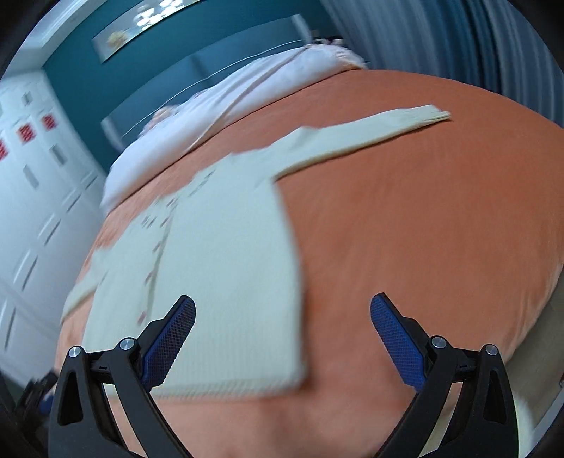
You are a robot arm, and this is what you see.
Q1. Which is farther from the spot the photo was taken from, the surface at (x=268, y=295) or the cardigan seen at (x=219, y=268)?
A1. The cardigan seen at (x=219, y=268), it's more distant.

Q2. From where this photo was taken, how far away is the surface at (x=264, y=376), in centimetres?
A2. 13.9 centimetres.

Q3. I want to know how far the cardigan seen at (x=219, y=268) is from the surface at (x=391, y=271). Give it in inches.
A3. My estimate is 7.0 inches.

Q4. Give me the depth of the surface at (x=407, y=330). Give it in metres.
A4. Its depth is about 0.072 metres.

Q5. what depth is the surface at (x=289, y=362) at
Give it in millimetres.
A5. 142 millimetres from the camera.

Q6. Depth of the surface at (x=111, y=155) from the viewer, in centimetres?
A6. The camera is 144.1 centimetres from the surface at (x=111, y=155).

